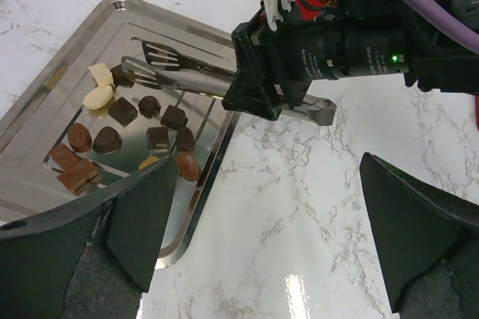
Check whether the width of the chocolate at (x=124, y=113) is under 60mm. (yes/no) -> yes
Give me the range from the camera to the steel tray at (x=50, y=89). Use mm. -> 417mm
